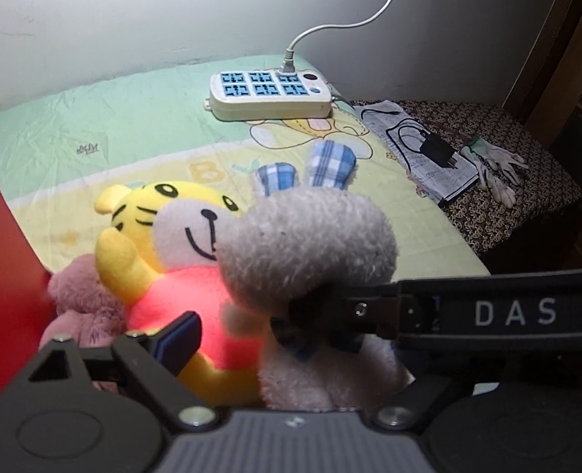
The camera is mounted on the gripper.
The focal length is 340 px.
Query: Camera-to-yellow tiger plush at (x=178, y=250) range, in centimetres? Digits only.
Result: 20.1
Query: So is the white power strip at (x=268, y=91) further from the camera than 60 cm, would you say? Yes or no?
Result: No
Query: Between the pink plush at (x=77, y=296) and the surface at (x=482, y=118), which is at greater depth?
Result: surface at (x=482, y=118)
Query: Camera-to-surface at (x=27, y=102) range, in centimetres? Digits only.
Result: 41.7
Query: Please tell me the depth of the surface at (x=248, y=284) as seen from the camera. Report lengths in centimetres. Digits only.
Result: 12.9
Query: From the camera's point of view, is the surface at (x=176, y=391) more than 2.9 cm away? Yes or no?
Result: Yes
